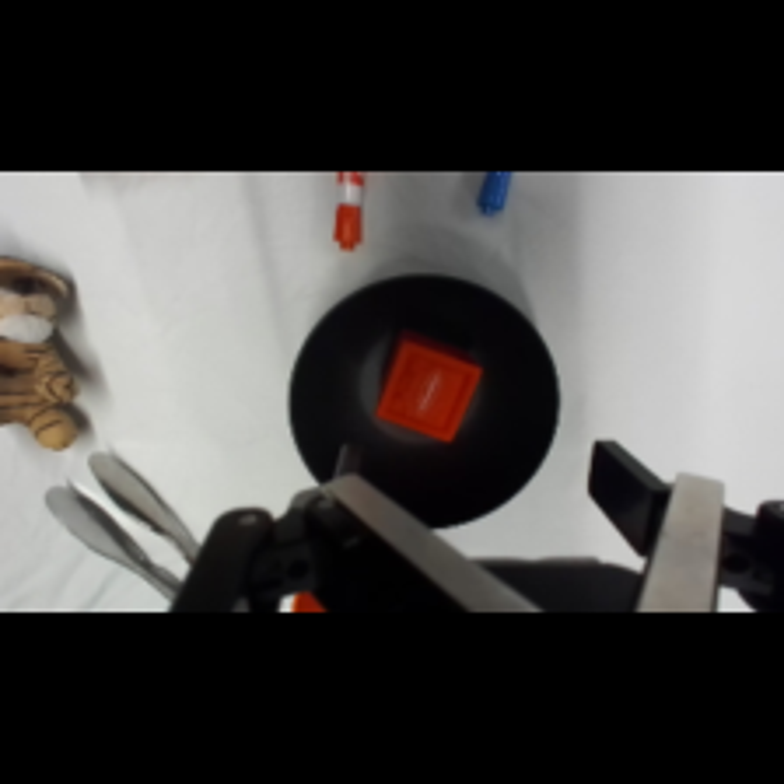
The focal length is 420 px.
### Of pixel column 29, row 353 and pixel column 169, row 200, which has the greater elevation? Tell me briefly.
The one that's higher is pixel column 29, row 353.

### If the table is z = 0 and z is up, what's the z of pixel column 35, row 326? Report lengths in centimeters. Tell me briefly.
Relative to the table, the height of pixel column 35, row 326 is 3.9 cm.

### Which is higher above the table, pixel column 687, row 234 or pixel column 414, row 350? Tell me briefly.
The one that's higher is pixel column 414, row 350.

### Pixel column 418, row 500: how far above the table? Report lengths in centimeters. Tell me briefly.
Relative to the table, the height of pixel column 418, row 500 is 4.1 cm.

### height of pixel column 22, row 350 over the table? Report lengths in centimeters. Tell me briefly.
Relative to the table, the height of pixel column 22, row 350 is 3.0 cm.

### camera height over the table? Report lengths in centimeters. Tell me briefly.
The camera is 32.5 cm above the table.

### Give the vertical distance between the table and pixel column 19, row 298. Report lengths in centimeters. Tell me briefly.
Pixel column 19, row 298 is 4.5 cm above the table.

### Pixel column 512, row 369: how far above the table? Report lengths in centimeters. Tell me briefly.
Measured up from the table, pixel column 512, row 369 is at 2.7 cm.

